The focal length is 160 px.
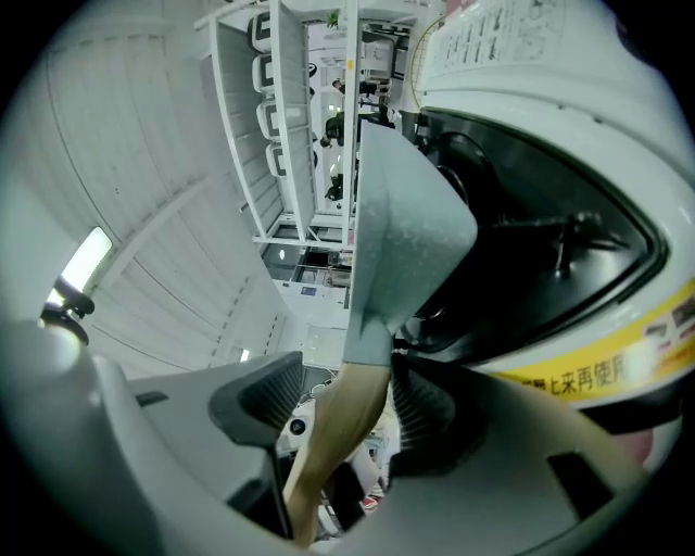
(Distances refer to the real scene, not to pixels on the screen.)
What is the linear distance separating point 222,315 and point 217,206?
1592mm

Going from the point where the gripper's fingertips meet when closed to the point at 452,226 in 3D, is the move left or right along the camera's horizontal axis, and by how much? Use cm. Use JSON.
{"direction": "right", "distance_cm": 4.1}

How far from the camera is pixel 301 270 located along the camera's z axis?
16.932ft

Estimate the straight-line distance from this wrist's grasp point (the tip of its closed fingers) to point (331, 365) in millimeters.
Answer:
4263

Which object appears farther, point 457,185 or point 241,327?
point 241,327

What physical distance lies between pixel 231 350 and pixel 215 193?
2447 millimetres

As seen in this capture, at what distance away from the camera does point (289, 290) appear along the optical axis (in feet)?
15.862

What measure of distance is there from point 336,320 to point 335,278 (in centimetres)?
132.6

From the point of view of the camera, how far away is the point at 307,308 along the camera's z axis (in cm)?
458.7

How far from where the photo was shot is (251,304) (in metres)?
2.910

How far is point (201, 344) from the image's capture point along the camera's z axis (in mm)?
1708

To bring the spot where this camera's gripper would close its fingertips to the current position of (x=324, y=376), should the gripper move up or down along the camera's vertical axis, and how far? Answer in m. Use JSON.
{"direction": "down", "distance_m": 2.475}

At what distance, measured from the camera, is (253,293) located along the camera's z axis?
9.680ft

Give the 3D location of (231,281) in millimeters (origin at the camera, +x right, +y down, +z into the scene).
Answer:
(-1867, 82, 2348)

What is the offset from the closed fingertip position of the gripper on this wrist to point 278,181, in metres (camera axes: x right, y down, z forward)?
(-0.735, -1.080, 1.455)

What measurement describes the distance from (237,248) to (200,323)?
1.260m

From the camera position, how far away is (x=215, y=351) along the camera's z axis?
77.93 inches

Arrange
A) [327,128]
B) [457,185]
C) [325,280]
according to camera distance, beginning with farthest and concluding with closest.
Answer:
1. [325,280]
2. [327,128]
3. [457,185]

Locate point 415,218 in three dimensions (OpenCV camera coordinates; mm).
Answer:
(21, -18, 47)

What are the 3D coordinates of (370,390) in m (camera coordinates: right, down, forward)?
(0.011, 0.052, 0.066)

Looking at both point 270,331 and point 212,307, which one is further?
point 270,331

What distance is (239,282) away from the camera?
254.6 cm

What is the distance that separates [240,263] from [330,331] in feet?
9.170

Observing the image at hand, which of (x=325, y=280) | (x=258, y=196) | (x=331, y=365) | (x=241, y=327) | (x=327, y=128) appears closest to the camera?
(x=258, y=196)

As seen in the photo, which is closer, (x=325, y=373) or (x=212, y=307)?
(x=212, y=307)

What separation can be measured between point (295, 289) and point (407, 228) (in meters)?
5.092

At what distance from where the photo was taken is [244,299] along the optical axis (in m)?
2.601
